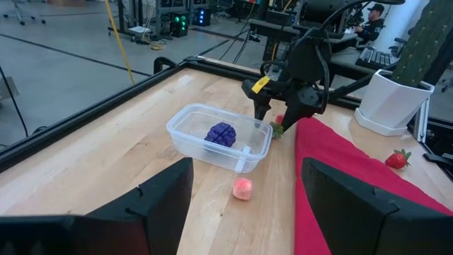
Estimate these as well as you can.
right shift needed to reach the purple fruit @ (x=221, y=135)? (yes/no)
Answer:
no
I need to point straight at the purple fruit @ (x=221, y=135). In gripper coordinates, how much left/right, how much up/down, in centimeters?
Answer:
left by 2.4 cm and down by 9.0 cm
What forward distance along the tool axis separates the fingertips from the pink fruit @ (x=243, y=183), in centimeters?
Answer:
18.5 cm
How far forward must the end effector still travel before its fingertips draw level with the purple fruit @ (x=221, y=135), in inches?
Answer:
10.8 in
